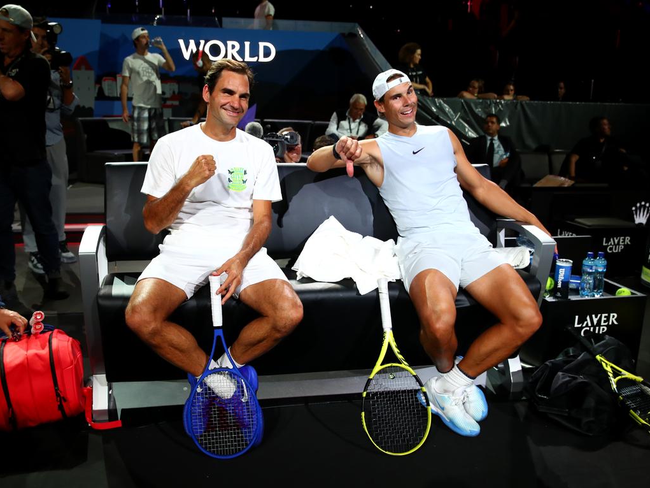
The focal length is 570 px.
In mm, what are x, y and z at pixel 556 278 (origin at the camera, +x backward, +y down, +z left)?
(-3208, 191, -1297)

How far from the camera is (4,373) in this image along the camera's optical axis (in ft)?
7.71

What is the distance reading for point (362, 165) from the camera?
3.13m

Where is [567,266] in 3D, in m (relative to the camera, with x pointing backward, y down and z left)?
(-3.18, 0.13, -1.35)

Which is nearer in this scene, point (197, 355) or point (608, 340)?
point (197, 355)

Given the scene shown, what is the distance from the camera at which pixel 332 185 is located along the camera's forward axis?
10.6 ft

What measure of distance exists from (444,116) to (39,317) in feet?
18.2

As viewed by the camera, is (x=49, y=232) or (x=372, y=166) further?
(x=49, y=232)

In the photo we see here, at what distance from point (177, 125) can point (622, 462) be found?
6692mm

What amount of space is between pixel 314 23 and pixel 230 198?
20.4ft

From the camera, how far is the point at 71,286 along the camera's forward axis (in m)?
4.16

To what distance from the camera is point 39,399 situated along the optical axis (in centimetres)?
245

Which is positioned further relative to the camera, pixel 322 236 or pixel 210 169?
pixel 322 236

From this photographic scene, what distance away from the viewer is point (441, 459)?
94.6 inches

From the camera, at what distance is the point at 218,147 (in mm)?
2742

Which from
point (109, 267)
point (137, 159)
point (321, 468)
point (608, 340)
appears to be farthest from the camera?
point (137, 159)

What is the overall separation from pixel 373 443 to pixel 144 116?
541cm

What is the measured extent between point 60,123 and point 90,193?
102 inches

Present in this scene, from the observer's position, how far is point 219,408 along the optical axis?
2424 millimetres

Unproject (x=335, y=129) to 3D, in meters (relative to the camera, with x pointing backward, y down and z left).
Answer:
(-6.53, -1.31, -0.12)

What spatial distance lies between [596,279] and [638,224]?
197cm

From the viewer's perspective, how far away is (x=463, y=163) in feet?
10.4

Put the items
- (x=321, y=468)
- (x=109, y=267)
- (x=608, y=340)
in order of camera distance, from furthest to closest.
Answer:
(x=109, y=267), (x=608, y=340), (x=321, y=468)
